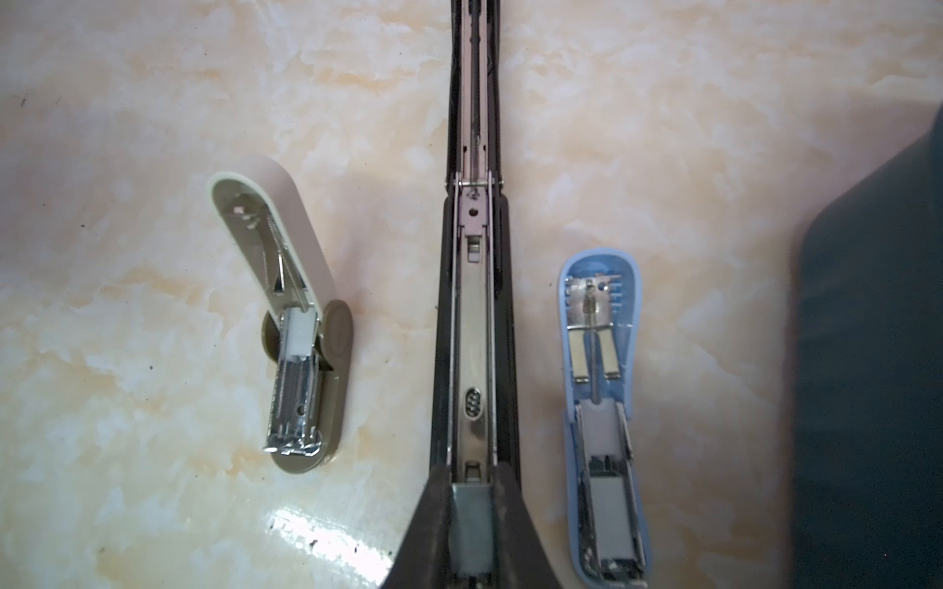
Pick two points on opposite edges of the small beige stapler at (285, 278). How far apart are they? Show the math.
Physical size ~ 10.9 cm
Opposite edges: (259, 156), (324, 459)
Size in pixels = sqrt((324 - 259)**2 + (459 - 156)**2) = 310 px
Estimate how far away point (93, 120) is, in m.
0.208
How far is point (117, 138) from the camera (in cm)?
20.2
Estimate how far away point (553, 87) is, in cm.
18.4
